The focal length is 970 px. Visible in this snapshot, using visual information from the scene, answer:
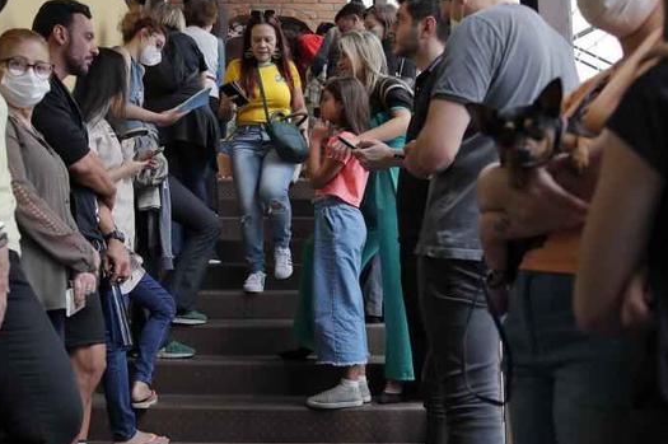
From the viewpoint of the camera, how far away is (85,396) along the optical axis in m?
3.19

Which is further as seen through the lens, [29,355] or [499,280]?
[29,355]

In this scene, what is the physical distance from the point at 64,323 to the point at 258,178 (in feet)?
7.70

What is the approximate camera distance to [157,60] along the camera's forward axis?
16.9 ft

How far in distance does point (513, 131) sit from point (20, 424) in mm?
1302

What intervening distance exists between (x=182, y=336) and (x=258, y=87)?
1.53 metres

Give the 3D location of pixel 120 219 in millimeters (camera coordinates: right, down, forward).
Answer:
(-857, -10, 3845)

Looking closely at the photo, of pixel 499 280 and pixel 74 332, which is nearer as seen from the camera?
pixel 499 280

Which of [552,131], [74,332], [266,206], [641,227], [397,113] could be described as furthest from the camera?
[266,206]

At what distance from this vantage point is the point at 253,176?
523cm

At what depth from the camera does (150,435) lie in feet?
12.9

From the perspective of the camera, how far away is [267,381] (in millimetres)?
4443

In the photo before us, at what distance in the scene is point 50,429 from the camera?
2.13m

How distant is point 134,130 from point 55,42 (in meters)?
0.91

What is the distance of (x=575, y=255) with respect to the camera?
5.07 feet

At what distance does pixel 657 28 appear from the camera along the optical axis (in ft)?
5.30

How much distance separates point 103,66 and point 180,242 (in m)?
1.23

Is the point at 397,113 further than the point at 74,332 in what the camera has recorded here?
Yes

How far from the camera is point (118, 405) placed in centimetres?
375

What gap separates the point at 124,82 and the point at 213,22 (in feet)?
8.06

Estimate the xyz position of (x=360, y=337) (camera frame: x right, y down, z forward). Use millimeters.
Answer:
(111, 486, 4098)

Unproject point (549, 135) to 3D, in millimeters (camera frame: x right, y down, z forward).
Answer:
(304, -123, 1403)

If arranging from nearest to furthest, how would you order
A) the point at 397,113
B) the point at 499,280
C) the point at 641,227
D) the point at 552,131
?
the point at 641,227 < the point at 552,131 < the point at 499,280 < the point at 397,113
